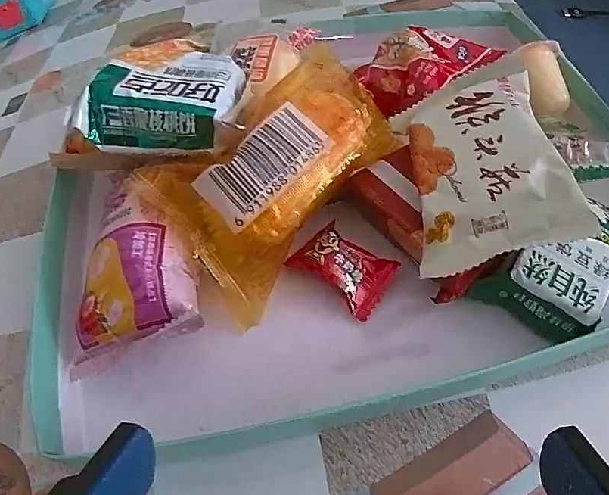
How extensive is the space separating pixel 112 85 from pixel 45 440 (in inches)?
5.39

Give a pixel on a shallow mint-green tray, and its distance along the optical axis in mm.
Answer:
[335, 412], 142 mm

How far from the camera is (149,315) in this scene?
0.157 m

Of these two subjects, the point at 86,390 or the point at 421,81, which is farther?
the point at 421,81

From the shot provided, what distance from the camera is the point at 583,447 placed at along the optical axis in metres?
0.078

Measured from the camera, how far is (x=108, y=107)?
0.553ft

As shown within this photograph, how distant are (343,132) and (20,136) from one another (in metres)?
0.260

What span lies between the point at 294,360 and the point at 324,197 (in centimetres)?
6.5

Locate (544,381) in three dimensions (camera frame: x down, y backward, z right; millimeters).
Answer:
(53, -164, 96)

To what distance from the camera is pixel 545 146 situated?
151 millimetres

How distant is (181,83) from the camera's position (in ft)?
0.585

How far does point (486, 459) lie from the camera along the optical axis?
149 mm

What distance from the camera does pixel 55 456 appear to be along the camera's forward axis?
0.136 metres

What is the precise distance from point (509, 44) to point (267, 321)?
0.256 metres

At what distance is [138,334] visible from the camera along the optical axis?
159mm

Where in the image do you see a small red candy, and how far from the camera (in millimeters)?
(343,271), 183 millimeters

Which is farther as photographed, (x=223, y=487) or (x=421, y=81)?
(x=421, y=81)

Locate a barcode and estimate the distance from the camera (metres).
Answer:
(281, 166), 0.165 metres

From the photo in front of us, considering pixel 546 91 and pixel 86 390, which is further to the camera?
pixel 546 91

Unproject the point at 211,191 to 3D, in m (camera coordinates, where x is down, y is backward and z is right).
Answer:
(-0.020, -0.161, -0.033)

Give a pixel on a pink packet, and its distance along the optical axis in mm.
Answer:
(132, 280), 159 mm
